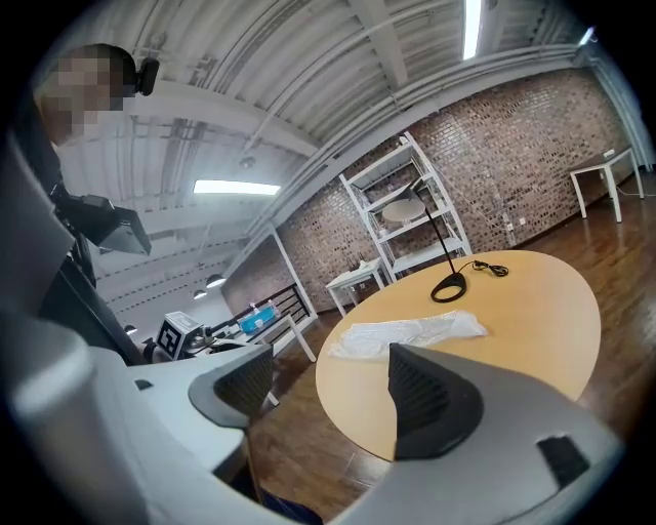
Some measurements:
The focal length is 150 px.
Depth of the bag at (405, 335) from the viewer? (in feet) ~1.4 feet
The spot at (336, 153) or the spot at (350, 358): which one is farther away from the camera? the spot at (336, 153)
Let me know the depth of the spot at (455, 199). (in feet) ~5.6 feet
Would you say the spot at (270, 401) is behind the spot at (260, 399), depth-wise, from the camera's view? yep
The spot at (279, 217) and the spot at (243, 295): how much farther off is the second one? (in feet) ~5.7 feet
